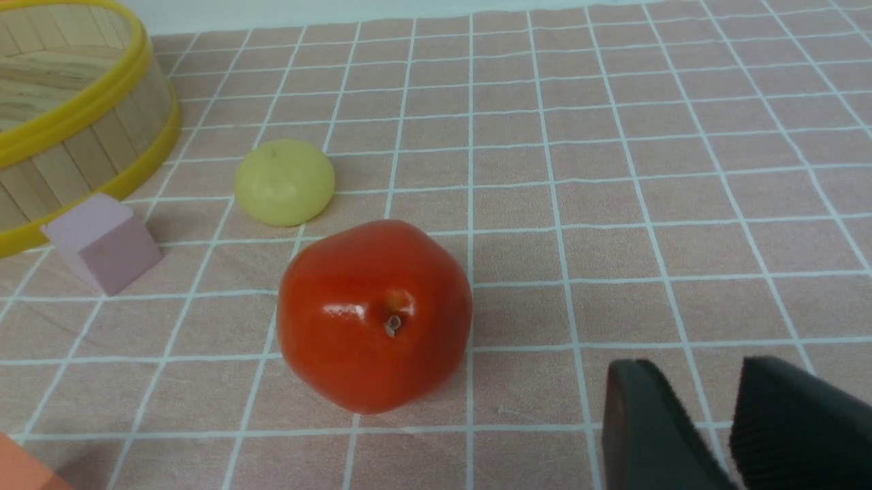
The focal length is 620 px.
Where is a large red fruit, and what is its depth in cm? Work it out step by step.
Location: (373, 290)
Opposite edges: (282, 352), (468, 283)
Size in pixels = √((468 − 282)² + (352 − 283)²) = 198 px
Physical size ≈ 7.7 cm
Depth = focal length × physical size / size in pixels = 620 × 7.7 / 198 = 24.1 cm
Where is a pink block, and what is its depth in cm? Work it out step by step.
Location: (101, 239)
Opposite edges: (76, 206), (133, 280)
Size in pixels = √((133 − 76)² + (280 − 206)²) = 93 px
Physical size ≈ 4.7 cm
Depth = focal length × physical size / size in pixels = 620 × 4.7 / 93 = 31.3 cm
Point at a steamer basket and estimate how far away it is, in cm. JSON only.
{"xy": [89, 104], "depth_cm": 35.2}
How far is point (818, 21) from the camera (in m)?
0.48
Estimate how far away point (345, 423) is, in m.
0.27
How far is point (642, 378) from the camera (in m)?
0.10
